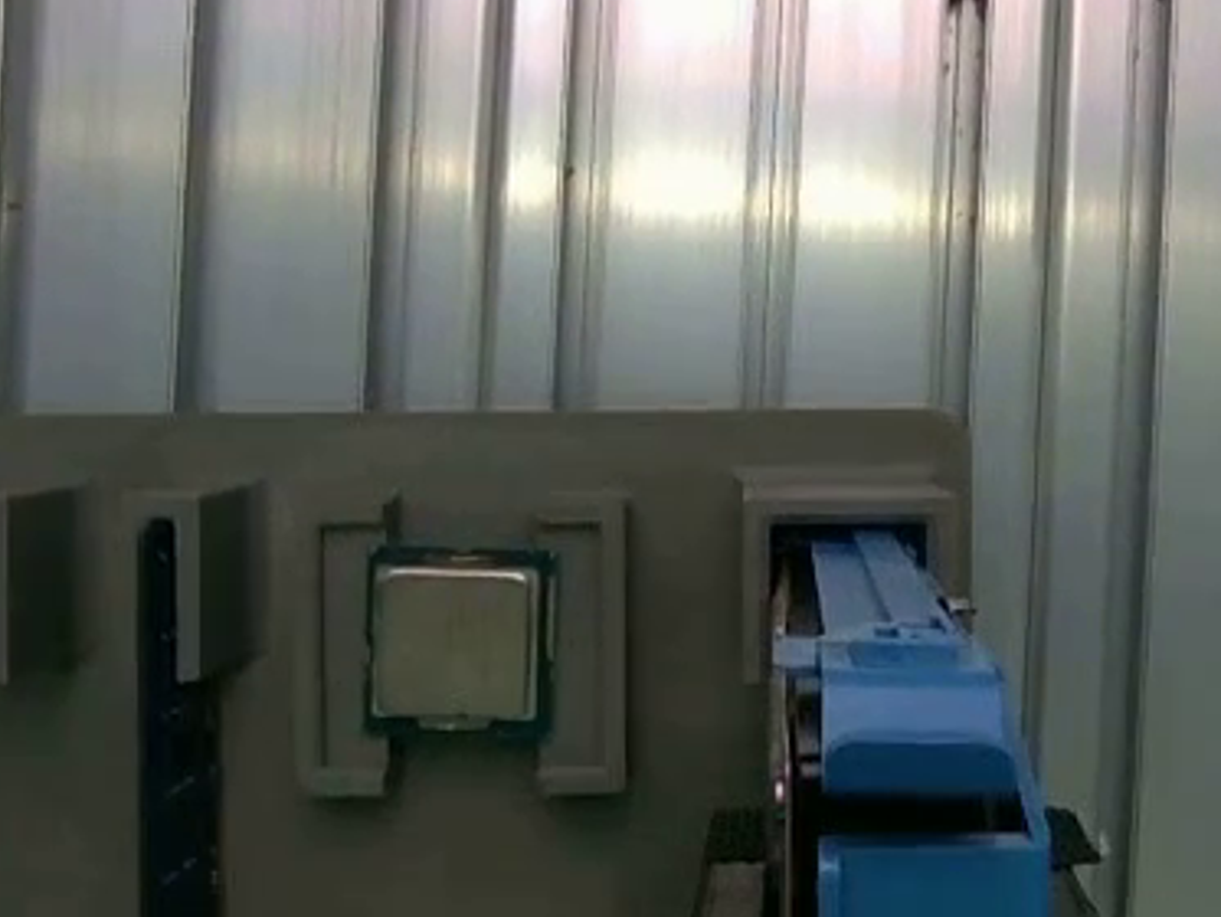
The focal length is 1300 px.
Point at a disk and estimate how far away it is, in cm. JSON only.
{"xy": [918, 856], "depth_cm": 11.5}
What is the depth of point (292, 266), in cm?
27.5
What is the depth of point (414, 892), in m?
0.27
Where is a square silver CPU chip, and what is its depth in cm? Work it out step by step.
Pixel: (456, 646)
Endpoints: (368, 638), (548, 638)
Size in the image = 548 - 368 = 180 px
Real size ≈ 3.5 cm
Depth = focal length × real size / size in the image = 1300 × 3.5 / 180 = 25.3 cm
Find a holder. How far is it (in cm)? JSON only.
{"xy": [34, 584], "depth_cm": 25.4}
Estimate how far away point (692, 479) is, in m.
0.27
